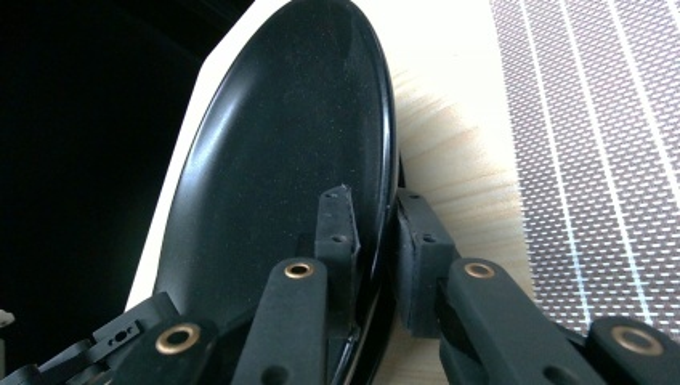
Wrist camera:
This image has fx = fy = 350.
Query: Under 50 centimeters from the camera, the surface at (149, 323)?
1. No 2. Yes
Result: 2
Query: Distance from the surface at (334, 81) to the surface at (350, 313)?
1. 12.6 centimeters 2. 22.8 centimeters 3. 3.8 centimeters 4. 6.9 centimeters
Result: 1
Query: How much more depth does the surface at (570, 143) have than the surface at (350, 313)?
1. 3.9 centimeters 2. 2.1 centimeters
Result: 1
Query: So how much further back is the surface at (24, 85) than the surface at (578, 283), then?
1. 26.0 centimeters 2. 94.8 centimeters 3. 13.6 centimeters 4. 49.6 centimeters
Result: 2
